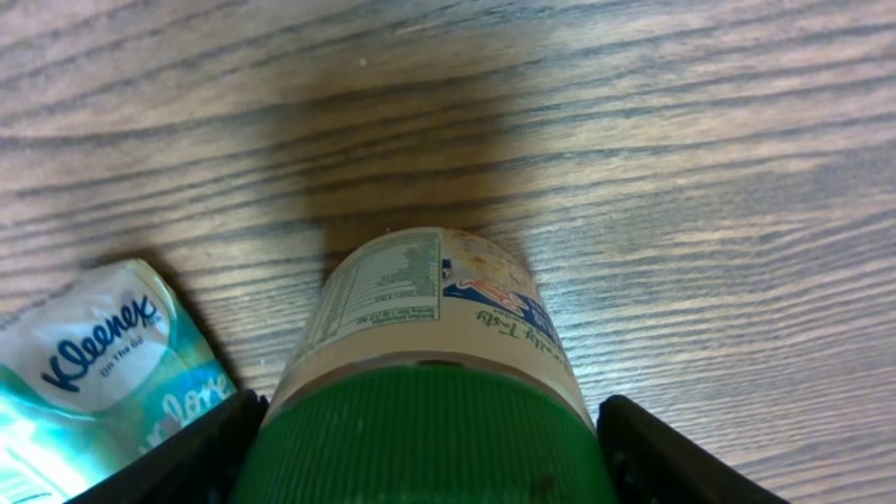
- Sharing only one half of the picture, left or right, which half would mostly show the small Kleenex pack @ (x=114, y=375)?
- Left.
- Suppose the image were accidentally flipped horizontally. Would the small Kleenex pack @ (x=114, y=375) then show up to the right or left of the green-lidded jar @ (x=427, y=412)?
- Right.
